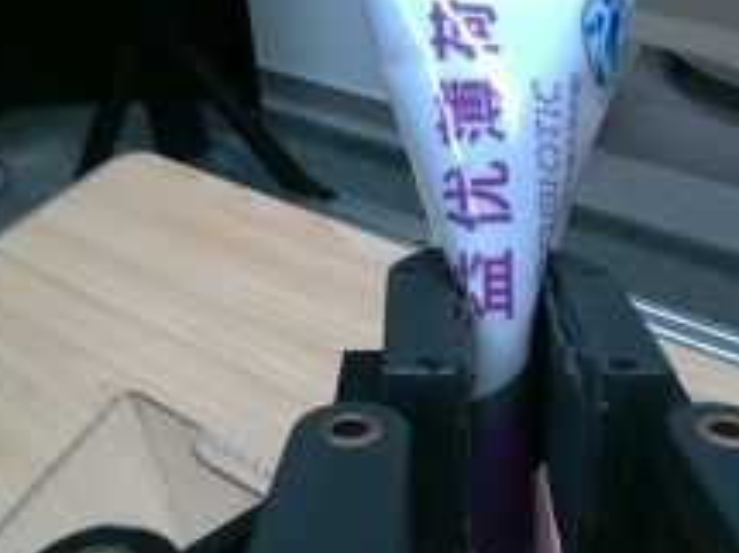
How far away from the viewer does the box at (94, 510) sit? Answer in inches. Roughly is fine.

11 in.

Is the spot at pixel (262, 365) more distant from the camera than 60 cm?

No.

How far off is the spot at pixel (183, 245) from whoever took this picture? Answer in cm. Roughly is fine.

52 cm.

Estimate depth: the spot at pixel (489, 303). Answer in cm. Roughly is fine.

9 cm.

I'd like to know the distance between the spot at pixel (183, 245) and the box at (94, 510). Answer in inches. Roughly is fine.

10 in.

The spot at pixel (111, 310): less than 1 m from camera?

Yes.

